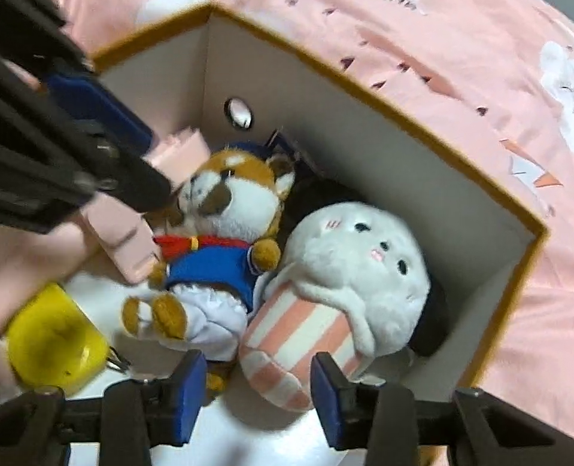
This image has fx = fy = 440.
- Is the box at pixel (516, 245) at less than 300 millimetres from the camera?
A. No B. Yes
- B
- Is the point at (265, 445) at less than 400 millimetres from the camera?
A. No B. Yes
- B
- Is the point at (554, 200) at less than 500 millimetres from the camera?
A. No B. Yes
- B
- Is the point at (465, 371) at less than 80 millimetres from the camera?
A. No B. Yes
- A
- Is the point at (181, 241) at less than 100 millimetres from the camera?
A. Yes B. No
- B
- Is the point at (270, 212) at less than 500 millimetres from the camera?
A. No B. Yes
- B
